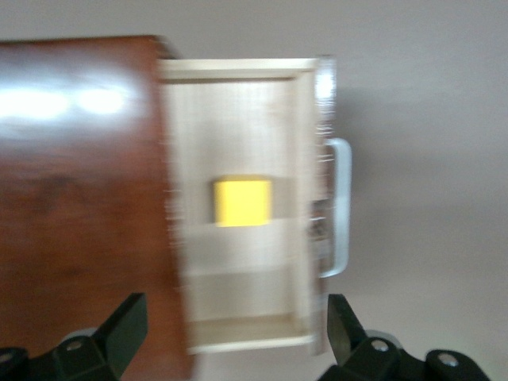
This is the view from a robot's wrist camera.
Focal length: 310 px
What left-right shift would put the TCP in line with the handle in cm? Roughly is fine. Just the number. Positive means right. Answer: 15
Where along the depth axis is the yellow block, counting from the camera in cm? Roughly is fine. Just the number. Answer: 34
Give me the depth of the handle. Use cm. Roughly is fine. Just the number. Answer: 51
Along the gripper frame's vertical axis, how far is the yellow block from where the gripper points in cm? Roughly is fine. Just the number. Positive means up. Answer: 4
